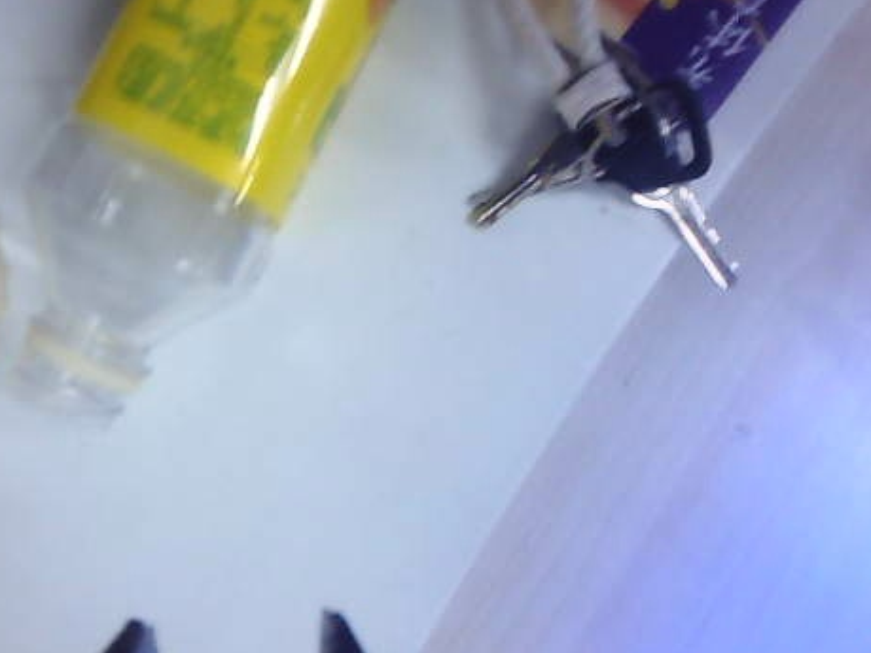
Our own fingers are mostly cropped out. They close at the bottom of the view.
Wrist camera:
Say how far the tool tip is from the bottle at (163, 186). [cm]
about 12.3 centimetres
